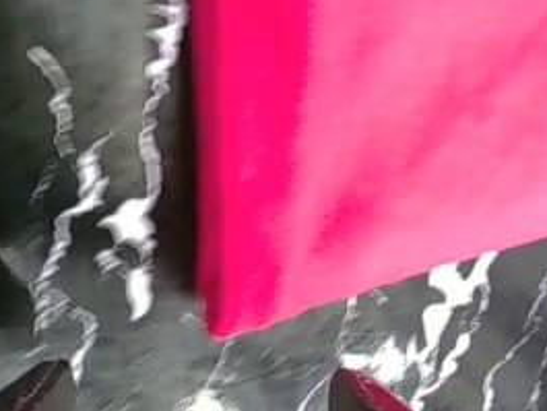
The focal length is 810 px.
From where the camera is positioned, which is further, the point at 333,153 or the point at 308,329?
the point at 308,329

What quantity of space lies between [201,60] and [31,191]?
0.123 feet

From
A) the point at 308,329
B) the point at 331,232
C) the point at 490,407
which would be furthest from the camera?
the point at 490,407

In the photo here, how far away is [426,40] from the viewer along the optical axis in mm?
158

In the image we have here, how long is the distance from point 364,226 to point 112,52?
0.061 meters

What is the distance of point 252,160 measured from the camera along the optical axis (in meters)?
0.146

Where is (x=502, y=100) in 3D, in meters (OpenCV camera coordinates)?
(0.047, -0.021, 0.174)

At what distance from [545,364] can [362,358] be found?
0.080m

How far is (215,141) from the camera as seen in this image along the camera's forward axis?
5.62 inches

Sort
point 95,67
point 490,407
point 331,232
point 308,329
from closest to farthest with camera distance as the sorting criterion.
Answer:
point 95,67
point 331,232
point 308,329
point 490,407

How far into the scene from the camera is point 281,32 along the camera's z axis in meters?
0.140

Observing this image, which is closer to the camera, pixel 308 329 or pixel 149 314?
pixel 149 314

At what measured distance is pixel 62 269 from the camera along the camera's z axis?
0.493ft

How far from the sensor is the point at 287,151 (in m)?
0.149

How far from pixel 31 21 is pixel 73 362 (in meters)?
0.068

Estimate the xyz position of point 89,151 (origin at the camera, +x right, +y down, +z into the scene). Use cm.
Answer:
(-3.3, -1.0, 14.4)

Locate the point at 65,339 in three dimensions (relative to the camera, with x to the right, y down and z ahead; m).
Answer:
(-0.041, 0.027, 0.156)

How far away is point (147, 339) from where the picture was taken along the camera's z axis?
0.167m

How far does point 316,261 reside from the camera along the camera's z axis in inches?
6.37

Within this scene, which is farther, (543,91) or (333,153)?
(543,91)

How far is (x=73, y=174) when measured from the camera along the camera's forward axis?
0.144 metres

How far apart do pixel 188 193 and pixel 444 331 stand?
9.5 centimetres

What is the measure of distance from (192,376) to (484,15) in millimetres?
96
